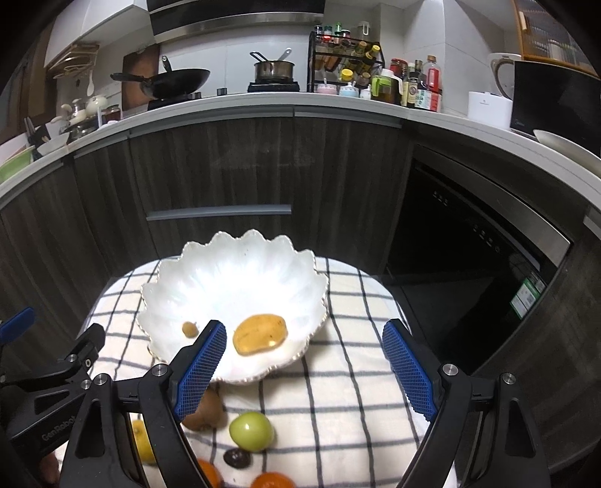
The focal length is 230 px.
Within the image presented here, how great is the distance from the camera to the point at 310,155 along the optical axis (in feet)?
2.280

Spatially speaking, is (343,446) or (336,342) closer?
(343,446)

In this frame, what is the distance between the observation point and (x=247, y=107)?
0.579 meters

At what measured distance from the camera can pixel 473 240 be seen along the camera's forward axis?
430mm

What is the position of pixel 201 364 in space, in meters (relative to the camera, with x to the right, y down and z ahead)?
(-0.043, 0.044, 0.083)

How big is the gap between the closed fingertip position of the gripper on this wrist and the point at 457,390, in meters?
0.089

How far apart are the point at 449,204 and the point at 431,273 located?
0.719 ft

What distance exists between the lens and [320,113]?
610mm

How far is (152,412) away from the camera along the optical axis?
0.049m

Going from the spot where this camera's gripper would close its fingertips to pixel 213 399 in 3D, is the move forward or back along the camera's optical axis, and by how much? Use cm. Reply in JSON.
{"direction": "forward", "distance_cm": 8.1}

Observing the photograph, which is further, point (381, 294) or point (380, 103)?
point (380, 103)

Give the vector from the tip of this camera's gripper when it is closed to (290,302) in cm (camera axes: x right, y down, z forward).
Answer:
(-2.4, 3.5, 24.2)

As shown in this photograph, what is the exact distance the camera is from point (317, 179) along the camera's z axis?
29.46 inches

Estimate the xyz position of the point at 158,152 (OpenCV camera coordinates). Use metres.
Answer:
(-0.500, -0.365, 0.622)

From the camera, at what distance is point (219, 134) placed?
0.624 metres

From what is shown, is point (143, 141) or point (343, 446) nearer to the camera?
point (343, 446)

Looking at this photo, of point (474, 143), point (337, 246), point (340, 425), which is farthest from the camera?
point (337, 246)

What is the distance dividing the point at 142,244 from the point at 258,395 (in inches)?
35.36

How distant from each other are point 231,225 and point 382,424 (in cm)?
77.5

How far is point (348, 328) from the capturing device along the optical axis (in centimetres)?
34.4

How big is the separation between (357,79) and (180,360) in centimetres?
111.3

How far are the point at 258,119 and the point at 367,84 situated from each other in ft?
1.850

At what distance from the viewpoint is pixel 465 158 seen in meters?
0.417

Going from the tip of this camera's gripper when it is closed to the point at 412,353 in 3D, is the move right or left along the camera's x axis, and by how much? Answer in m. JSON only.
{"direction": "right", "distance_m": 0.044}

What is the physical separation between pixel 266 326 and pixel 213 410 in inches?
5.14

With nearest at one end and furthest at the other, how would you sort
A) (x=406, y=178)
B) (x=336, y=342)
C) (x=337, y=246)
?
(x=336, y=342) < (x=406, y=178) < (x=337, y=246)

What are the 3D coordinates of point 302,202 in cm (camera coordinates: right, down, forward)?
(-0.4, -19.3, 79.6)
